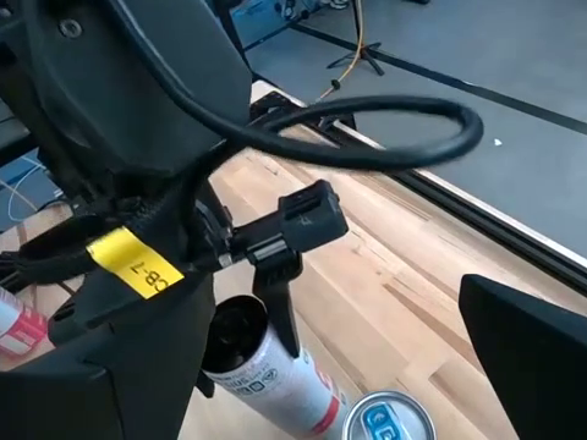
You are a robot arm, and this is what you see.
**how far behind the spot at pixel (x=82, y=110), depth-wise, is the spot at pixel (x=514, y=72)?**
Roughly 78.0 inches

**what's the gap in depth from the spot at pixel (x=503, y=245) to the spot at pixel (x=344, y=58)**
Roughly 86.2 inches

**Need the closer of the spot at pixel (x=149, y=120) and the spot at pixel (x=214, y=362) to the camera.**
The spot at pixel (x=149, y=120)

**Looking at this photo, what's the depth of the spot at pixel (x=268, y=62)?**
Roughly 114.5 inches

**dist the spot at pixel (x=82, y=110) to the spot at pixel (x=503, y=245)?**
Roughly 18.7 inches

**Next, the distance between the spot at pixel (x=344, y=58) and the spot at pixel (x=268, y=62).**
Roughly 23.0 inches

